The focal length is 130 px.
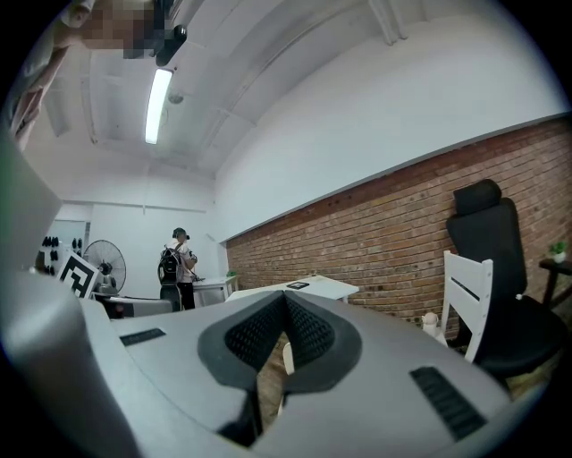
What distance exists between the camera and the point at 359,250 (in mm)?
983

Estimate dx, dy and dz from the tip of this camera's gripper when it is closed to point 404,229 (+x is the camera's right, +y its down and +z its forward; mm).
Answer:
(831, -25, 659)

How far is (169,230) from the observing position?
80.14 inches

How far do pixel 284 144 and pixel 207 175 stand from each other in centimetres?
237.4

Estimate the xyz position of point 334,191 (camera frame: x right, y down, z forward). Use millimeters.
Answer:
(389, -273, 1037)

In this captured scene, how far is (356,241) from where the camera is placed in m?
1.01

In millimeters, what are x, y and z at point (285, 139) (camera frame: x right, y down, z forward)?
(-13, -973, 1381)

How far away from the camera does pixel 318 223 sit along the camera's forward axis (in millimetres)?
1253

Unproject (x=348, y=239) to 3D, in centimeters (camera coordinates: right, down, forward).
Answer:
(50.9, 11.4, 105.3)

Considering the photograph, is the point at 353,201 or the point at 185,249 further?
the point at 185,249

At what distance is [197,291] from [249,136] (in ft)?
8.19

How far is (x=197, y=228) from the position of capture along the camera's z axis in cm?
242.5

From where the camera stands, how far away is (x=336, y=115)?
3.167ft

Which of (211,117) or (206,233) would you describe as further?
(206,233)

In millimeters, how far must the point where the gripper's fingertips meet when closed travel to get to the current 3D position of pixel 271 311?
21

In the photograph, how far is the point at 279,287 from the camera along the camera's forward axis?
101.1 centimetres

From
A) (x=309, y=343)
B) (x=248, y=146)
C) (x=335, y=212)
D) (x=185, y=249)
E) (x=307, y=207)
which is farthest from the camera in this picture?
(x=248, y=146)

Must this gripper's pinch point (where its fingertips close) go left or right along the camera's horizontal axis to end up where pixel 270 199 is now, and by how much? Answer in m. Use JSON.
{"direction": "left", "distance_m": 0.179}

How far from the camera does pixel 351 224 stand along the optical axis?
1038 millimetres

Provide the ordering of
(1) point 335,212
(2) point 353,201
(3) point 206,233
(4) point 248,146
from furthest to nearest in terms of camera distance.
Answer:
(3) point 206,233 > (4) point 248,146 > (1) point 335,212 > (2) point 353,201

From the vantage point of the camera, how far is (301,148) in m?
1.23

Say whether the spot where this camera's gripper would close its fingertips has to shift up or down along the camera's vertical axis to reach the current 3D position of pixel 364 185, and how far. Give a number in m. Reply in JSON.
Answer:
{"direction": "up", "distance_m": 0.374}

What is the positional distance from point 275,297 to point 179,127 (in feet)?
9.41

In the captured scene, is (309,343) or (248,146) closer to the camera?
(309,343)

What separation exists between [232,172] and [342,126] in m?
1.96

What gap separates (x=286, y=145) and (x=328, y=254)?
48.44 inches

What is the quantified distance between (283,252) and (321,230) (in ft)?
1.80
